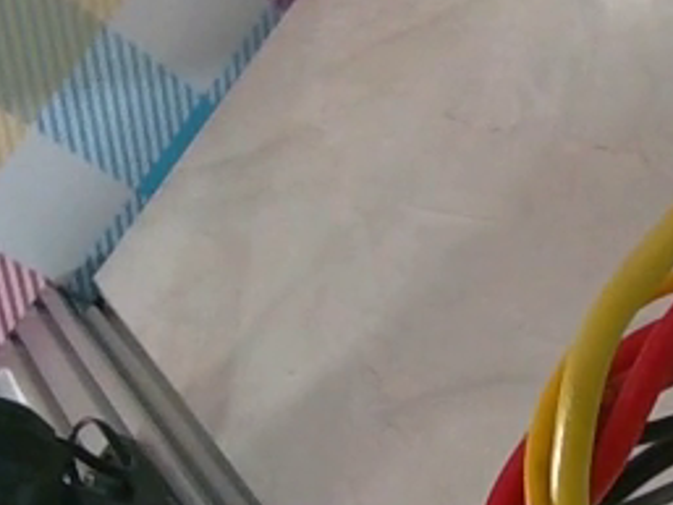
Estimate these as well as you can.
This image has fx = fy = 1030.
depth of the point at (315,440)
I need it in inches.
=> 19.6 in
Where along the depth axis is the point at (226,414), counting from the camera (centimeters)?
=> 55.7 cm
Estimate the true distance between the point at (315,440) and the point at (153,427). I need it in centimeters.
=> 13.8 cm
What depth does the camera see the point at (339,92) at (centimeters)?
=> 63.5 cm
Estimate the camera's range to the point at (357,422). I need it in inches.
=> 19.0 in
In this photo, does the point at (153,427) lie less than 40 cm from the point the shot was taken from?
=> no
